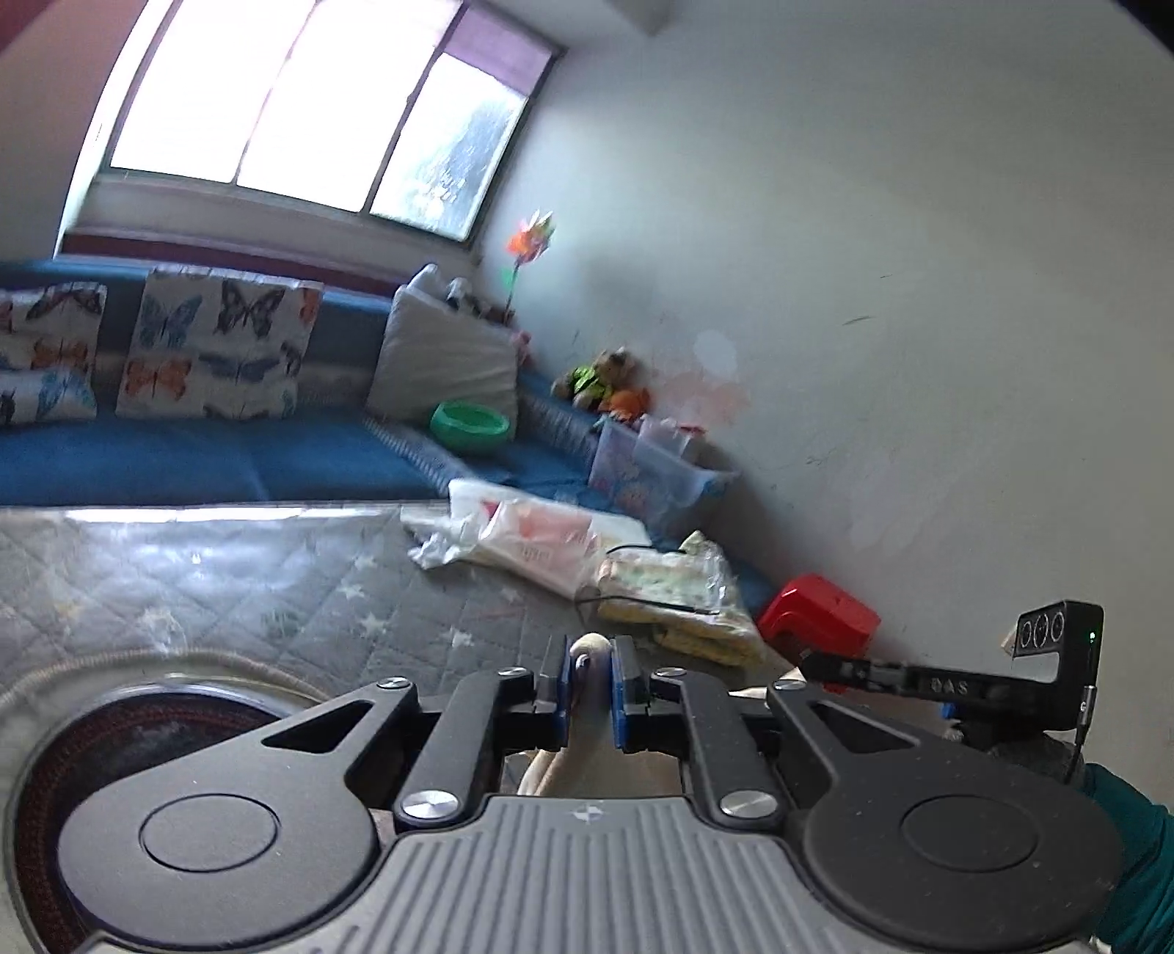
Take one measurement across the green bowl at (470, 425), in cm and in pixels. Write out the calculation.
Actual size ~ 24.6 cm
Edges: (433, 412), (502, 444)
Size in the image = sqrt((502 - 433)**2 + (444 - 412)**2) = 76 px
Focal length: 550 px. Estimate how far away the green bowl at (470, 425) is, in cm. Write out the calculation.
Distance from the camera = focal length * actual size / size in the image = 550 * 24.6 / 76 = 178.0 cm
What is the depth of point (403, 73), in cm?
184.5
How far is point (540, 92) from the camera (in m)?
2.298
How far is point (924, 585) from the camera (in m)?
1.372
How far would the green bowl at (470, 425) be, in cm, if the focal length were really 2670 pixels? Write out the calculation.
Distance from the camera = focal length * actual size / size in the image = 2670 * 24.6 / 76 = 864.2 cm
